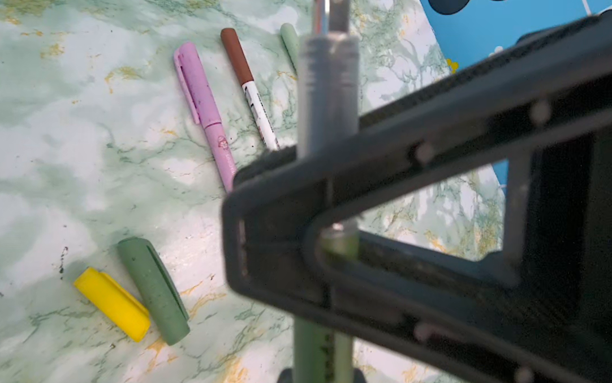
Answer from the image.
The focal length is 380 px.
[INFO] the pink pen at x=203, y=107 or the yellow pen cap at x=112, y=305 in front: the yellow pen cap
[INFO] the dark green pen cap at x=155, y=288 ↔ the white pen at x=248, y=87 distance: 15.0 centimetres
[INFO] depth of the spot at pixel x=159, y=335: 21.2 centimetres
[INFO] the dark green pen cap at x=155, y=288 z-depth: 20.6 centimetres
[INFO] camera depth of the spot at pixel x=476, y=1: 57.1 centimetres
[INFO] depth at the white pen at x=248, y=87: 28.5 centimetres
